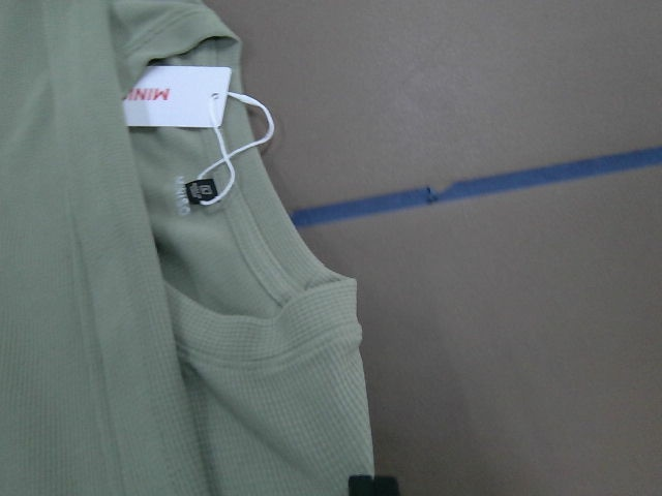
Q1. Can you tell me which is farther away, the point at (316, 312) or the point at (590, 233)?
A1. The point at (590, 233)

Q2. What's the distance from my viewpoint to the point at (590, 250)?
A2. 8.9 in

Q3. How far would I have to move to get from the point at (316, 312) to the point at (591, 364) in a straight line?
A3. 5.0 in

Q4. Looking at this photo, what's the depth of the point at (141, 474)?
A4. 7.0 in

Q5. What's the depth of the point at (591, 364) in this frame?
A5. 8.2 in

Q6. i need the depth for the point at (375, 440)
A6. 7.9 in

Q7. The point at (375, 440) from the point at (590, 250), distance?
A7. 5.2 in

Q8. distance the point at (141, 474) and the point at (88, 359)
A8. 2.3 in

